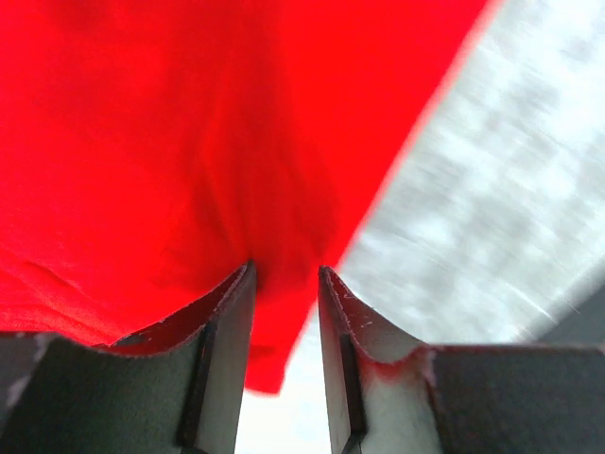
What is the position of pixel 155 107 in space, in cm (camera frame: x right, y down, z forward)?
(-4.8, -4.0, 12.1)

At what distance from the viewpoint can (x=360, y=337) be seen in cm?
7.8

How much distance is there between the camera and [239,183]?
0.14 m

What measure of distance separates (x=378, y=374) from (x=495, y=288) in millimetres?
203

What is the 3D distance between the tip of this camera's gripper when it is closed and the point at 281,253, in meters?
0.01

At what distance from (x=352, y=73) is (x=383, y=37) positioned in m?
0.01

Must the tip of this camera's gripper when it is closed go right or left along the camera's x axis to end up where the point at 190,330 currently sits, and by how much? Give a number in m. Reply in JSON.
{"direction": "left", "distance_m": 0.018}

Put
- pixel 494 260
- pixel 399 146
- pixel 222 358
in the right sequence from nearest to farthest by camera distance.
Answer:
pixel 222 358 < pixel 399 146 < pixel 494 260

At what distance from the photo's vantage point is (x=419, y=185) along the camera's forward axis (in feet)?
0.53

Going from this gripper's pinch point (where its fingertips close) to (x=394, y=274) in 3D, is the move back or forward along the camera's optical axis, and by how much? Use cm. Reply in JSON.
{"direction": "forward", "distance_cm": 3.9}

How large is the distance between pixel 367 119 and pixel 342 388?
10.1 centimetres

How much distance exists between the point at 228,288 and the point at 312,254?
59mm

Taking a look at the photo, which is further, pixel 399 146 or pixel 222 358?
pixel 399 146

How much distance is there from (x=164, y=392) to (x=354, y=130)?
0.370ft

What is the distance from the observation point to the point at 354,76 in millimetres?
130

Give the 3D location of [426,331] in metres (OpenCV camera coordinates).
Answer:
(0.076, 0.061, 0.222)

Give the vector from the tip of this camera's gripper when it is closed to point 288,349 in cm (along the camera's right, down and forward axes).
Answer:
(-0.1, 4.5, 4.5)

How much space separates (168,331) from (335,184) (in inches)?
3.56

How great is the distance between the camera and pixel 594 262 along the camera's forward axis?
0.23 meters

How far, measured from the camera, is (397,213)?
16.8cm

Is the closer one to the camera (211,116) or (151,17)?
(151,17)

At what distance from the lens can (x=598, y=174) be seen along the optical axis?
0.19 meters

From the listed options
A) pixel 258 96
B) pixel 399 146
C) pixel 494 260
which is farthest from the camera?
pixel 494 260

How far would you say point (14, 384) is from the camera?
0.03 meters

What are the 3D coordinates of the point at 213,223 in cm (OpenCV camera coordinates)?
(-3.5, -0.2, 14.8)

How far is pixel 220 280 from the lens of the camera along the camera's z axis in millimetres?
162

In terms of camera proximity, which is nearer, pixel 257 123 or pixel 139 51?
pixel 139 51
